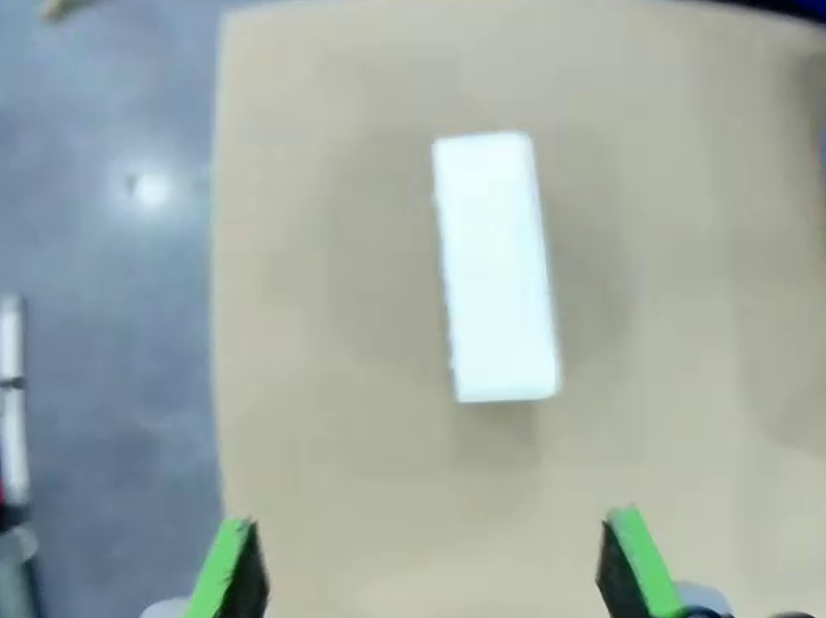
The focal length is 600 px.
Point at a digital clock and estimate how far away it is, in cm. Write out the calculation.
Pixel: (491, 267)
Endpoints: (482, 134), (508, 401)
Size in the image = √((508 - 482)² + (401 - 134)²) = 268 px
Physical size ≈ 13.4 cm
Depth = focal length · physical size / size in the image = 600 · 13.4 / 268 = 30.0 cm
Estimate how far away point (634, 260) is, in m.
0.359
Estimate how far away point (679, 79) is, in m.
0.361
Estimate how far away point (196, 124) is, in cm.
112.7
